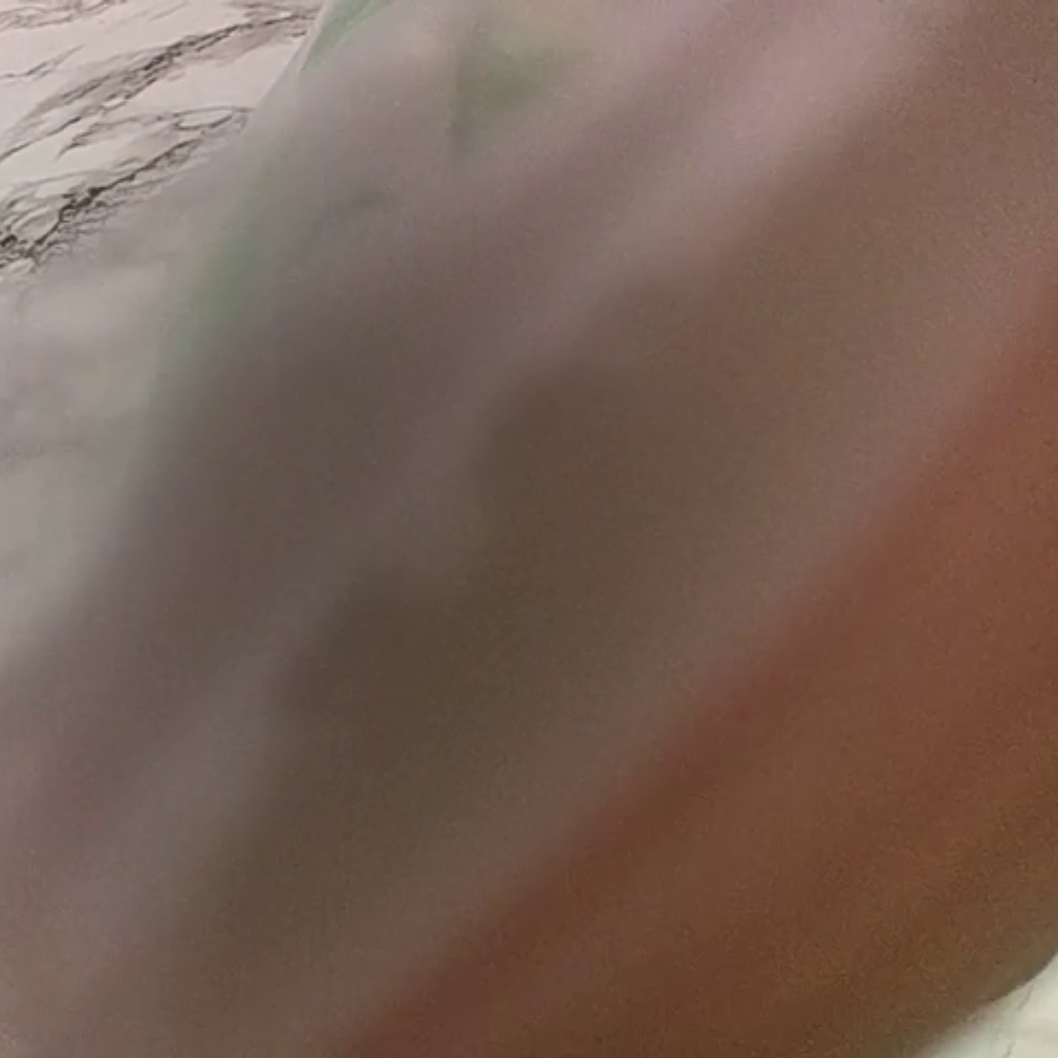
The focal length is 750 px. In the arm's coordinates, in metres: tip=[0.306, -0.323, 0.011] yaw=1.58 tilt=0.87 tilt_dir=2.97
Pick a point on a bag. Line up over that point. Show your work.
Bag: at (422, 605)
Where the gripper would land: (498, 926)
Offset right in the image ≈ -0.012 m
Offset up in the image ≈ 0.049 m
Image right, in the arm's axes = (cos(yaw), sin(yaw)) = (cos(1.58), sin(1.58)) = (-0.009, 1.000)
Image up, in the arm's axes = (-sin(yaw), cos(yaw)) = (-1.000, -0.009)
Move = offset right × image right + offset up × image up = -0.012 × (-0.009, 1.000) + 0.049 × (-1.000, -0.009) = (-0.049, -0.012) m
Goal = tip + move = (0.306, -0.323) + (-0.049, -0.012) = (0.257, -0.335) m
Length of the move = √((-0.049)² + (-0.012)²) = 0.050 m
Lined up already (within 0.02 m)? 0.050 ≥ 0.02, so no
